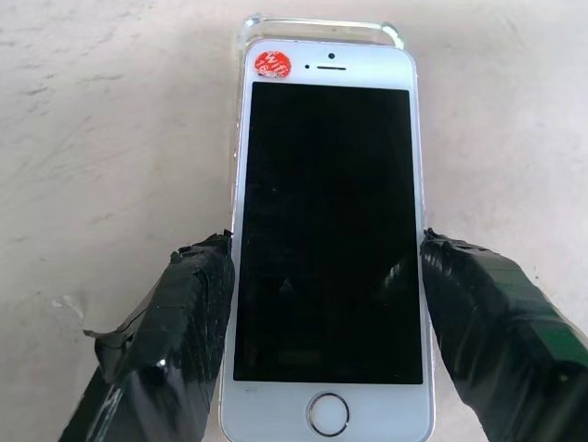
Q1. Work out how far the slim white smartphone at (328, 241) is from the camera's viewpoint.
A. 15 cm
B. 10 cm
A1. B. 10 cm

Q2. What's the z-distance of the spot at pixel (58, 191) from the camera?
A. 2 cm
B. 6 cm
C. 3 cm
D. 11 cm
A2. D. 11 cm

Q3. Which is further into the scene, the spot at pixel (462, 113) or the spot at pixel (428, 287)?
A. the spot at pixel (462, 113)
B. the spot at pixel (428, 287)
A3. A. the spot at pixel (462, 113)

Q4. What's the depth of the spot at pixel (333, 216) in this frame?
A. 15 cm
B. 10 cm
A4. B. 10 cm

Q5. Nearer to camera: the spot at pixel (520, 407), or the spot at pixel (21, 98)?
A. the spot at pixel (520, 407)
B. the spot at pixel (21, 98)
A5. A. the spot at pixel (520, 407)

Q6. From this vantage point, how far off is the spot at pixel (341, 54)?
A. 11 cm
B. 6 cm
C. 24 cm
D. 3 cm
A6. A. 11 cm

